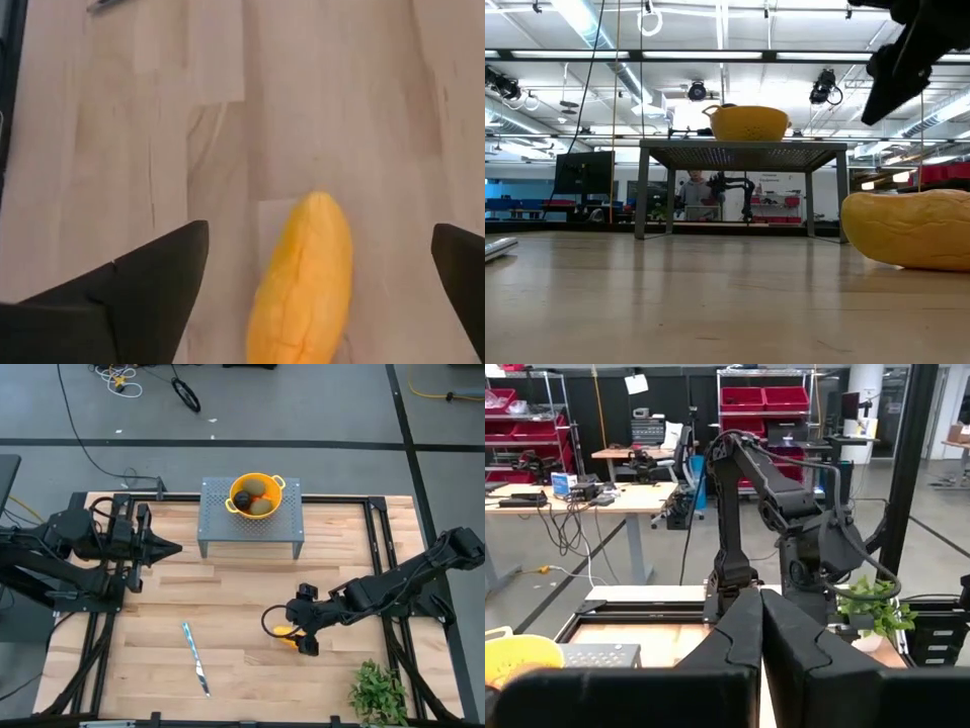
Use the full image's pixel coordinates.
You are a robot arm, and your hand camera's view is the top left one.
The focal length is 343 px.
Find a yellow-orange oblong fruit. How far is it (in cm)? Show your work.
Location: (303, 285)
Opposite edges: (262, 273), (351, 289)
Span in the image = √((351 − 262)² + (289 − 273)²) = 90 px
Actual span ≈ 5.1 cm
Distance = focal length × actual span ÷ span in the image = 343 × 5.1 ÷ 90 = 19.4 cm
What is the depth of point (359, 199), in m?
0.239
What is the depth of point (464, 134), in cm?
24.2
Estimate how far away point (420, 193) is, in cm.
23.6
